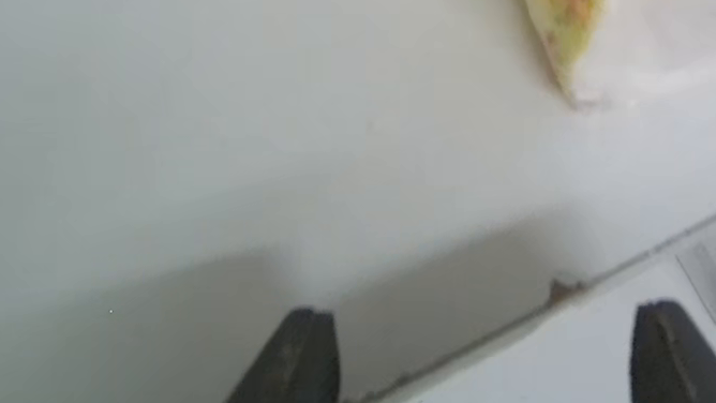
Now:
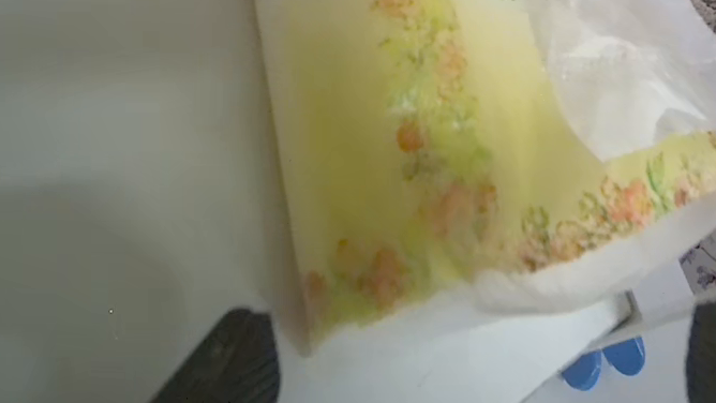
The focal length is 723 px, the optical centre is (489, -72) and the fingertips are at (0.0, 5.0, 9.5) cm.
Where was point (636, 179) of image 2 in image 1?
out of view
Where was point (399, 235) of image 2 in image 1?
out of view
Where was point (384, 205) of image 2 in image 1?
out of view
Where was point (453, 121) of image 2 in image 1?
out of view
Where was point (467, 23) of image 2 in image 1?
out of view
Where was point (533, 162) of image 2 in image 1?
out of view
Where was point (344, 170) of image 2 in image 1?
out of view
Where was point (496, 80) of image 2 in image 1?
out of view
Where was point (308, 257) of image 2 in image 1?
[540, 21]
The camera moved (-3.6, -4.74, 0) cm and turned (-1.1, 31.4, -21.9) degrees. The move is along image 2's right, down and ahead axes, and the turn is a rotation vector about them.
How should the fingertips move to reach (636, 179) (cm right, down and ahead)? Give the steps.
Match in image 1: out of view, so can't triangulate
Estimated depth ≈ 13.9 cm
Right of the camera ≈ 2.8 cm
Down from the camera ≈ 4.5 cm
Offset = (right, down, depth) - fingertips = (2.8, 4.5, 13.9) - (0.0, 5.0, 9.5) = (2.8, -0.5, 4.4) cm
If I closed now, would that point be between the fingertips? no
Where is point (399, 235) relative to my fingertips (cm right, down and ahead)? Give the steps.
Match in image 1: out of view, so can't triangulate
Estimated depth ≈ 10.3 cm
Right of the camera ≈ -1.3 cm
Down from the camera ≈ 4.1 cm
Offset = (right, down, depth) - fingertips = (-1.3, 4.1, 10.3) - (0.0, 5.0, 9.5) = (-1.3, -0.9, 0.8) cm
If I closed now, would that point be between the fingertips? maybe
